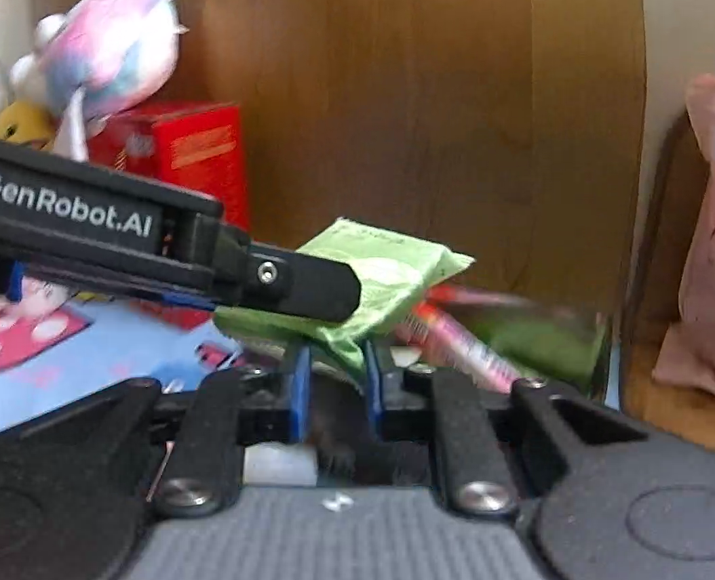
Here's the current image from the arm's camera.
camera-to-point x=539, y=104 distance (centimetres):
35.2
point x=104, y=301 depth (centimetres):
49.9
3D dist point x=184, y=431 to point x=264, y=24 (centimetres):
44.6
point x=264, y=24 z-depth (centimetres):
42.3
point x=184, y=431-point x=315, y=82 closer to camera:
point x=184, y=431
larger camera distance point x=276, y=87 or point x=433, y=95:
point x=276, y=87
3D dist point x=539, y=104 to point x=315, y=82 (centimetres):
20.0
